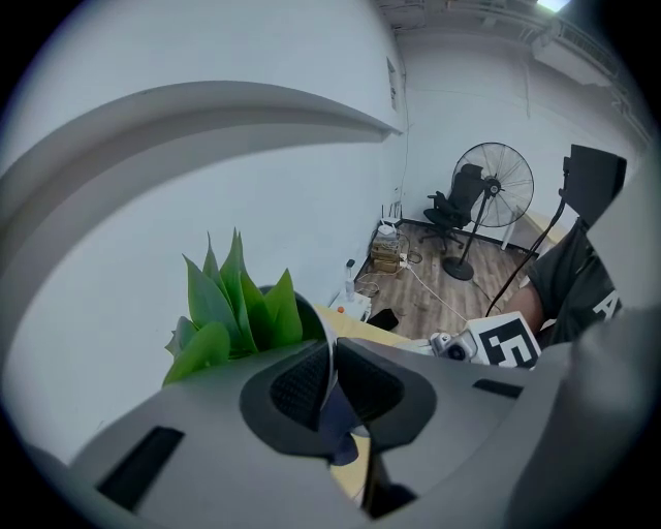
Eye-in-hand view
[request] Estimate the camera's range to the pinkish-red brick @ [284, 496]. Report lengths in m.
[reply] I can't answer that: there isn't a pinkish-red brick in the photo.
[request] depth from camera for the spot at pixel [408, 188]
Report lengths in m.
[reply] It's about 2.20 m away.
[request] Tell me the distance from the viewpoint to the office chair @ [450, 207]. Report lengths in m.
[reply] It's roughly 1.72 m from the lens.
